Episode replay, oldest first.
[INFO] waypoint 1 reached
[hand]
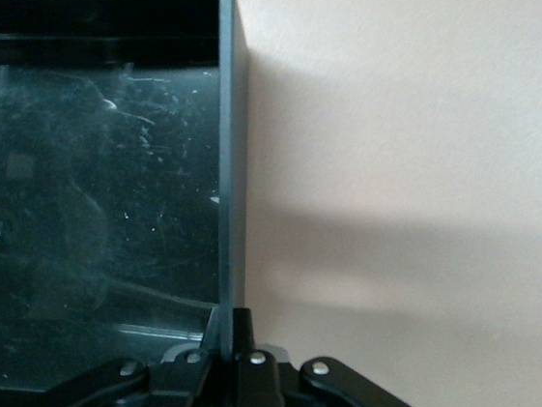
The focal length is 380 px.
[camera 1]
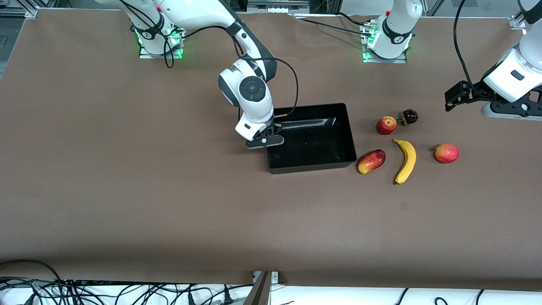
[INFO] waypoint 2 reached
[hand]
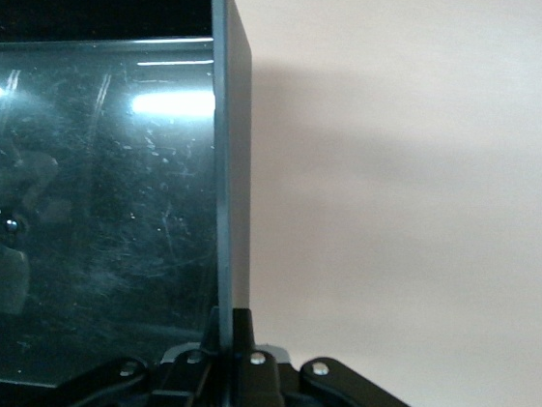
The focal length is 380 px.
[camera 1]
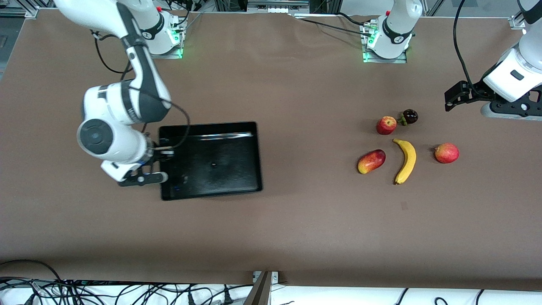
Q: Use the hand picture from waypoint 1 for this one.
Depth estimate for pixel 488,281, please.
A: 0.219m
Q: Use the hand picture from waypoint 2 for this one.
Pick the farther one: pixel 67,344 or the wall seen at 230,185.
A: pixel 67,344
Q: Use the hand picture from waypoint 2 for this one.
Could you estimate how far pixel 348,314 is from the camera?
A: 0.358m
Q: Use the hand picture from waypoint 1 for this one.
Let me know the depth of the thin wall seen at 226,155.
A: 0.108m
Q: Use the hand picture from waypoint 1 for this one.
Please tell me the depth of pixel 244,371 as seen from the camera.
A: 0.111m
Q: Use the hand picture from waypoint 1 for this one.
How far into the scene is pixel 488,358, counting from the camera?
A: 0.225m
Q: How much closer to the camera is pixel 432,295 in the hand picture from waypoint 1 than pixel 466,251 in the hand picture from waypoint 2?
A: 0.122m
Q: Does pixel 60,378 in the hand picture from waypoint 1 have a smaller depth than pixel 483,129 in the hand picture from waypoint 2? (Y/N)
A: Y
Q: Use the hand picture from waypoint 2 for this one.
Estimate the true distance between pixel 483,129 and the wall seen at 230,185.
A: 0.275m
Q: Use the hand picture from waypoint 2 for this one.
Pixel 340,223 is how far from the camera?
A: 0.330m
